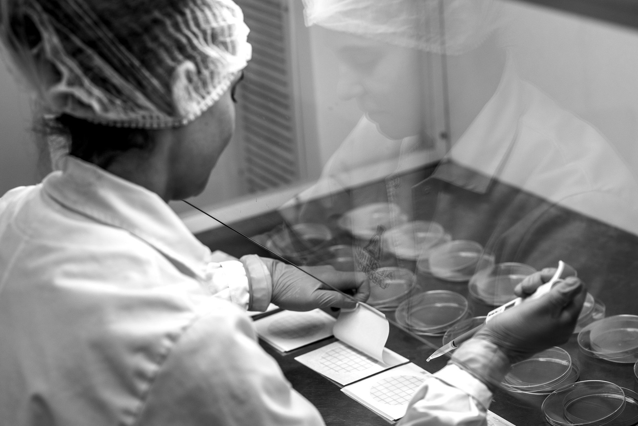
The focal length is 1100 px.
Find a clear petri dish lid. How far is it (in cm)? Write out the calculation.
Location: (432, 312)
Endpoints: (396, 318), (468, 305)
Apparent size = √((468 − 396)² + (318 − 305)²) = 73 px
Real size ≈ 9.0 cm
Depth = focal length × real size / apparent size = 1100 × 9.0 / 73 = 135.6 cm
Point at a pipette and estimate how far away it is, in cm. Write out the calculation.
Location: (495, 312)
Endpoints: (427, 361), (564, 264)
Apparent size = √((564 − 427)² + (361 − 264)²) = 168 px
Real size ≈ 17.6 cm
Depth = focal length × real size / apparent size = 1100 × 17.6 / 168 = 115.2 cm
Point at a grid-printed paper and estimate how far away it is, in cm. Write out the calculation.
Location: (346, 363)
Endpoints: (294, 358), (406, 361)
Apparent size = √((406 − 294)² + (361 − 358)²) = 112 px
Real size ≈ 13.5 cm
Depth = focal length × real size / apparent size = 1100 × 13.5 / 112 = 132.6 cm
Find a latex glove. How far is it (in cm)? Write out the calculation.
Location: (536, 317)
Endpoints: (498, 346), (583, 285)
Apparent size = √((583 − 498)² + (346 − 285)²) = 105 px
Real size ≈ 10.4 cm
Depth = focal length × real size / apparent size = 1100 × 10.4 / 105 = 109.0 cm
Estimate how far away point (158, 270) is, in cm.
97.4
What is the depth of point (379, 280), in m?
1.34
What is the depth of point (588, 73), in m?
1.12
